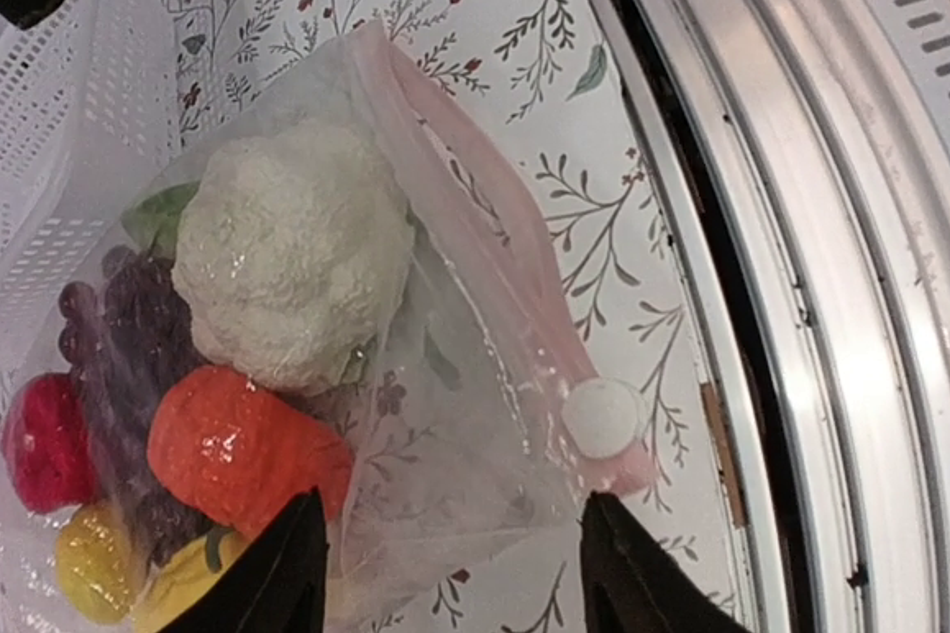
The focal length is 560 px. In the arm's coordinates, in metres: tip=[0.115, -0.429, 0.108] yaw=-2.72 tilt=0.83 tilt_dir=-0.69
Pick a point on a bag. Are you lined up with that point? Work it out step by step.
Bag: at (342, 279)
Where the gripper would land, going straight down: (582, 455)
Offset right in the picture ≈ -0.071 m
Offset up in the picture ≈ 0.061 m
Picture right, in the arm's axes = (cos(yaw), sin(yaw)) = (cos(-2.72), sin(-2.72)) = (-0.912, -0.409)
Picture up, in the arm's axes = (-sin(yaw), cos(yaw)) = (0.409, -0.912)
Move = offset right × picture right + offset up × picture up = -0.071 × (-0.912, -0.409) + 0.061 × (0.409, -0.912) = (0.090, -0.027) m
Target = tip + move = (0.115, -0.429) + (0.090, -0.027) = (0.205, -0.456) m
Length of the move = √(0.090² + (-0.027)²) = 0.094 m
Lined up (within 0.02 m)? 0.094 ≥ 0.02, so no
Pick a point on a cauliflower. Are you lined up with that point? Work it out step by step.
Cauliflower: at (294, 246)
Where the gripper would land, going straight down: (582, 455)
Offset right in the picture ≈ -0.081 m
Offset up in the picture ≈ 0.071 m
Picture right, in the arm's axes = (cos(yaw), sin(yaw)) = (cos(-2.72), sin(-2.72)) = (-0.912, -0.409)
Picture up, in the arm's axes = (-sin(yaw), cos(yaw)) = (0.409, -0.912)
Move = offset right × picture right + offset up × picture up = -0.081 × (-0.912, -0.409) + 0.071 × (0.409, -0.912) = (0.103, -0.032) m
Target = tip + move = (0.115, -0.429) + (0.103, -0.032) = (0.218, -0.461) m
Length of the move = √(0.103² + (-0.032)²) = 0.108 m
Lined up (within 0.02 m)? 0.108 ≥ 0.02, so no
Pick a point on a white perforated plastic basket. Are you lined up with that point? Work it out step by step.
White perforated plastic basket: at (100, 86)
Where the gripper would land, going straight down: (582, 455)
Offset right in the picture ≈ -0.211 m
Offset up in the picture ≈ 0.166 m
Picture right, in the arm's axes = (cos(yaw), sin(yaw)) = (cos(-2.72), sin(-2.72)) = (-0.912, -0.409)
Picture up, in the arm's axes = (-sin(yaw), cos(yaw)) = (0.409, -0.912)
Move = offset right × picture right + offset up × picture up = -0.211 × (-0.912, -0.409) + 0.166 × (0.409, -0.912) = (0.260, -0.065) m
Target = tip + move = (0.115, -0.429) + (0.260, -0.065) = (0.375, -0.494) m
Length of the move = √(0.260² + (-0.065)²) = 0.268 m
Lined up (within 0.02 m)? 0.268 ≥ 0.02, so no
